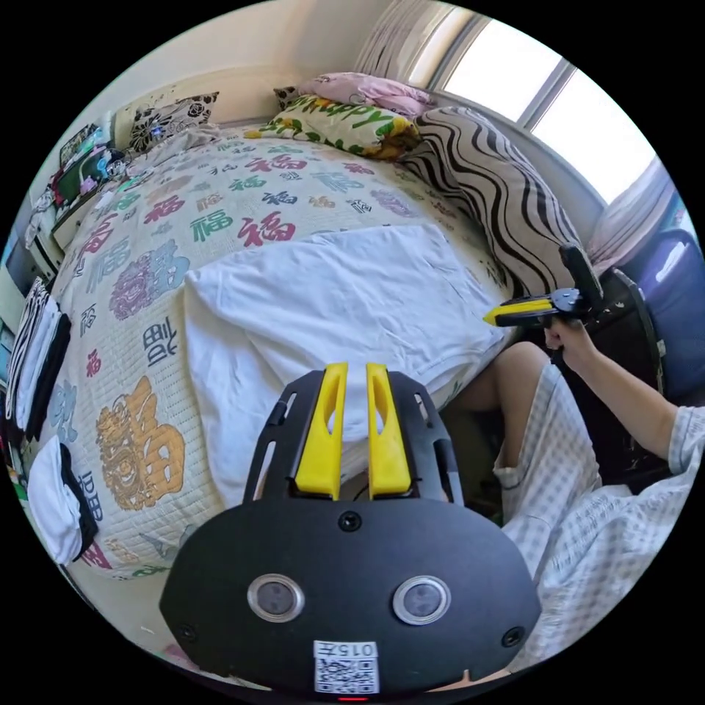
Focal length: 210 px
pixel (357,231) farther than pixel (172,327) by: 15.0 centimeters
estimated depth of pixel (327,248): 36.9 centimeters
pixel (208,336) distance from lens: 25.5 centimeters
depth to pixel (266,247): 32.8 centimeters
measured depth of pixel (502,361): 42.1 centimeters
